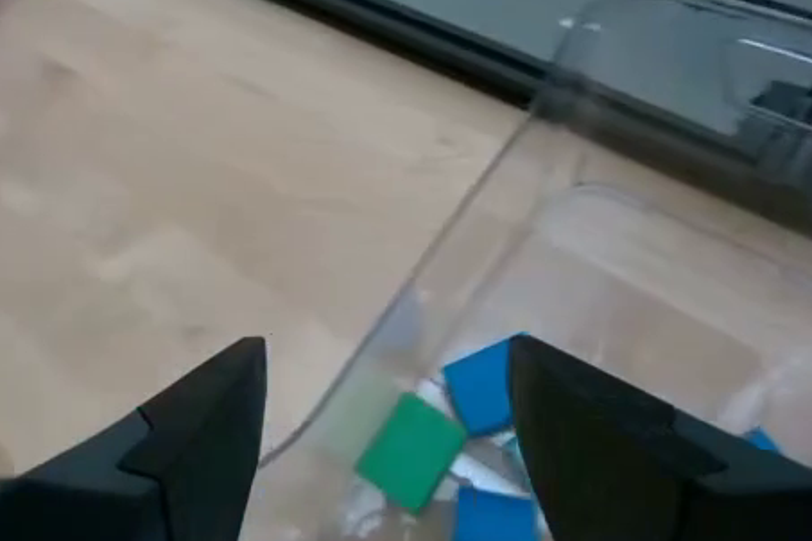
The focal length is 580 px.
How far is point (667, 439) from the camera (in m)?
0.07
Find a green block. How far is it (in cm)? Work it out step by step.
Pixel: (420, 441)
Edge pixels: (386, 492), (438, 413)
Span in the image = √((438 - 386)² + (492 - 413)²) = 95 px
Actual span ≈ 3.7 cm
Distance from the camera = focal length × actual span / span in the image = 580 × 3.7 / 95 = 22.6 cm
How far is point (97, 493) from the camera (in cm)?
4.6
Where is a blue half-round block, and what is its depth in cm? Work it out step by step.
Pixel: (475, 373)
Edge pixels: (474, 353), (499, 428)
Span in the image = √((499 - 474)² + (428 - 353)²) = 79 px
Actual span ≈ 3.1 cm
Distance from the camera = focal length × actual span / span in the image = 580 × 3.1 / 79 = 22.8 cm
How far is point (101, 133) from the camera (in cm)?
35.6
